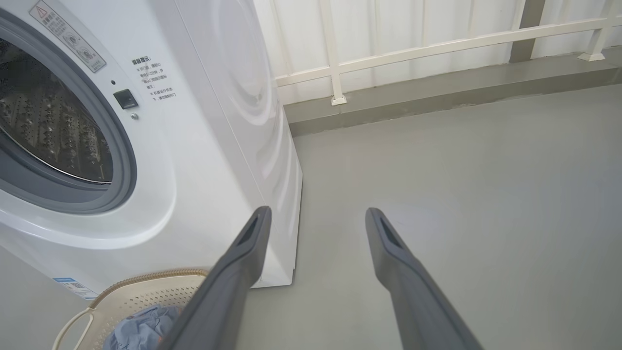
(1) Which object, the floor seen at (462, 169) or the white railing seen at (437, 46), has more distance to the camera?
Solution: It's the white railing.
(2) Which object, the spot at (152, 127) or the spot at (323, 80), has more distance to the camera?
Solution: It's the spot at (323, 80).
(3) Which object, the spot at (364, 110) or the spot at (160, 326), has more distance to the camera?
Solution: It's the spot at (364, 110).
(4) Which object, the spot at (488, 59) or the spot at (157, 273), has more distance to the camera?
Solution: It's the spot at (488, 59).
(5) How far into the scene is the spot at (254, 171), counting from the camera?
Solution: I'd estimate 401 mm.
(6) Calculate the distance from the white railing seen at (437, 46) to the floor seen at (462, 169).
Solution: Roughly 565 mm.
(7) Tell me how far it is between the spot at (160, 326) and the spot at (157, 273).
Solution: I get 96 mm.
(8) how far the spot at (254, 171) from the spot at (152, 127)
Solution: Around 156 mm.
